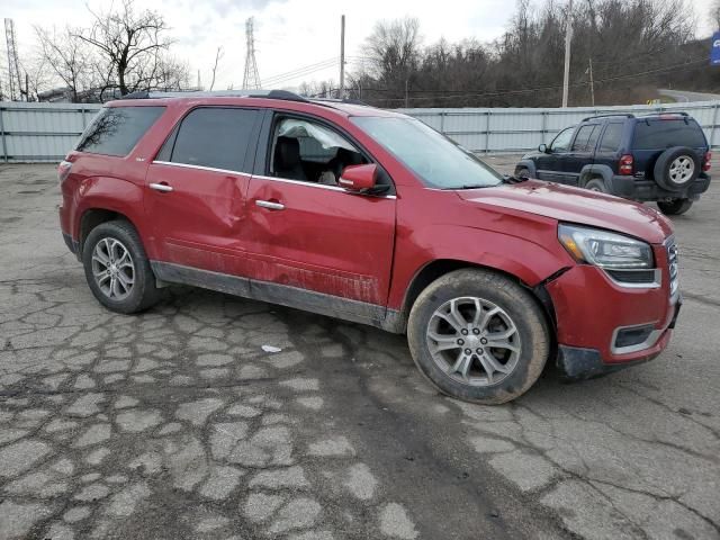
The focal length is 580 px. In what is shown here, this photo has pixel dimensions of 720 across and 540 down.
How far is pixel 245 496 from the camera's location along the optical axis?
251 centimetres

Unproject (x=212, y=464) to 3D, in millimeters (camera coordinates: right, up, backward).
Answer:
(-706, -926, -2752)

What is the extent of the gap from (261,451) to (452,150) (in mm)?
2699

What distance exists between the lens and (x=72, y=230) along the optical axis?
505 cm

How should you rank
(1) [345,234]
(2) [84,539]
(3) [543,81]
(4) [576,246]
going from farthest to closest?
(3) [543,81] > (1) [345,234] > (4) [576,246] > (2) [84,539]

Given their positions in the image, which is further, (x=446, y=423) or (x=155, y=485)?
(x=446, y=423)

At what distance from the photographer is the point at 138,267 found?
4.66 metres

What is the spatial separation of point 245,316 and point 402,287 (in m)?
1.83

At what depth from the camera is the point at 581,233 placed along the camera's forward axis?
122 inches

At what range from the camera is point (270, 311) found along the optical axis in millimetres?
5004

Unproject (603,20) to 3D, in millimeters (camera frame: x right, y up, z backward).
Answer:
(27225, 27853, -64438)

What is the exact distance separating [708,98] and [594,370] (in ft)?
240

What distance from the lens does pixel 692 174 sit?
9273 mm

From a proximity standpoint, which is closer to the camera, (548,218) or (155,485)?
(155,485)

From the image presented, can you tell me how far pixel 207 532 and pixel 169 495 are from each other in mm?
324

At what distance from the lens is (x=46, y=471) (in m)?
2.66

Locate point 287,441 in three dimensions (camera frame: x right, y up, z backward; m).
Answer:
(-0.37, -0.88, -2.96)

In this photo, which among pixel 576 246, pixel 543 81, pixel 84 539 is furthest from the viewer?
pixel 543 81

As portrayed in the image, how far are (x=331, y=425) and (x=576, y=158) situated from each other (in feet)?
28.6

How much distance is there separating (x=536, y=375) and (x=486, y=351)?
30 centimetres

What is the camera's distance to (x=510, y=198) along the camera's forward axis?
3461 mm

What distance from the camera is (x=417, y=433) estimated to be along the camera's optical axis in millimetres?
3064
